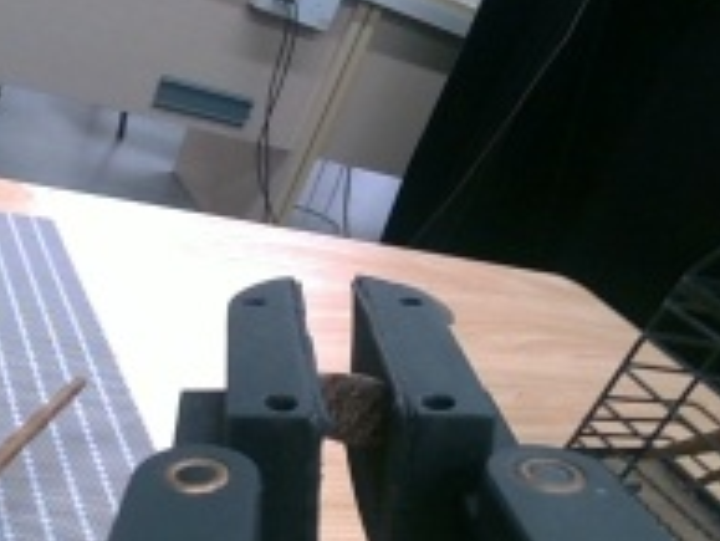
Along the viewing direction, how far away is the point at (565, 169)?
=> Approximately 1.71 metres.
What's the depth of the point at (1, 479) in this frame?
=> Approximately 0.25 metres.
In this picture, how far from the camera is the point at (50, 106)?
=> Approximately 2.37 metres.
Depth-wise, how much farther is the point at (218, 177) than the point at (356, 65)?
=> Approximately 0.35 metres.
What's the distance from my viewpoint to the point at (173, 83)?
=> Approximately 1.58 metres.
Give the depth of the point at (669, 132) relative to the camera.
=> Approximately 1.60 metres.
